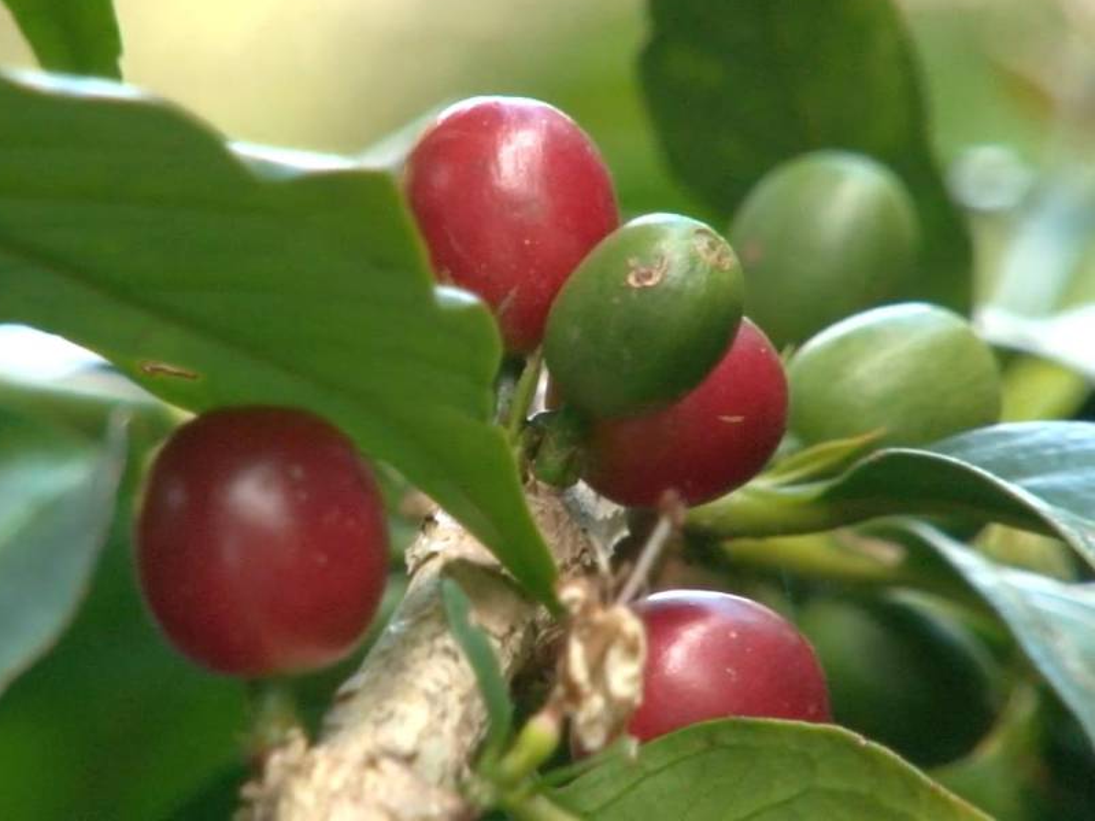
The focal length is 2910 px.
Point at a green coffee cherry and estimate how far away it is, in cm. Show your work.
Pixel: (894, 377)
Edges: (792, 388), (998, 369)
Span in pixels = √((998 - 792)² + (388 - 369)²) = 207 px
Real span ≈ 1.4 cm
Depth = focal length × real span / span in pixels = 2910 × 1.4 / 207 = 19.7 cm
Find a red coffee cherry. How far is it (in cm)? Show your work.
Pixel: (261, 542)
Edges: (241, 410), (283, 670)
Span in pixels = √((283 - 241)² + (670 - 410)²) = 263 px
Real span ≈ 1.4 cm
Depth = focal length × real span / span in pixels = 2910 × 1.4 / 263 = 15.5 cm
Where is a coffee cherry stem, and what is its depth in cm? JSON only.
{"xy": [653, 547], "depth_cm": 15.4}
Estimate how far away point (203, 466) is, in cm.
15.5
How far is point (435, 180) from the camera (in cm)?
17.4
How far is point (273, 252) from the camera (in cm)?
15.3
